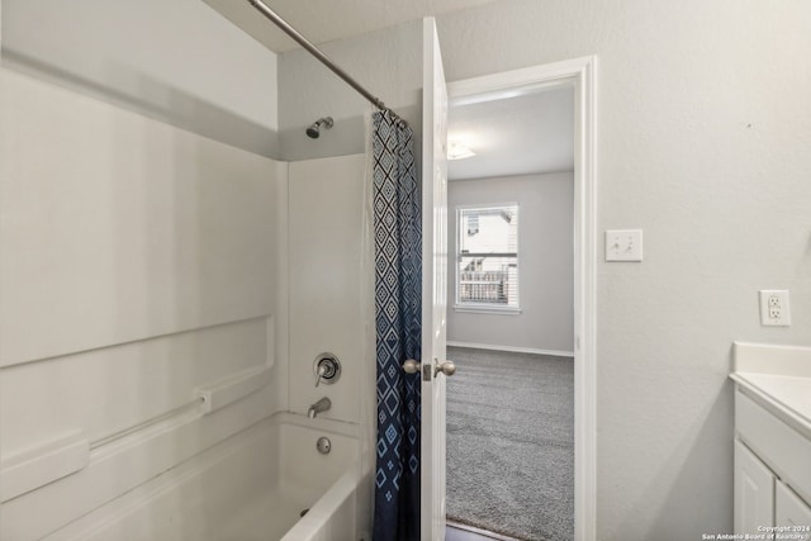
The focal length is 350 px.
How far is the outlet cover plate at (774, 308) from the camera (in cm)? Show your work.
Edge pixels: (774, 289), (774, 326)
True size: about 13.0 cm
Size in the image = 326 - 289 = 37 px
Depth = focal length * true size / size in the image = 350 * 13.0 / 37 = 123.0 cm
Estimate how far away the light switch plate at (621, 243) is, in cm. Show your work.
Edge pixels: (604, 245), (643, 245)
True size: about 15.1 cm
Size in the image = 643 - 604 = 39 px
Depth = focal length * true size / size in the image = 350 * 15.1 / 39 = 135.5 cm
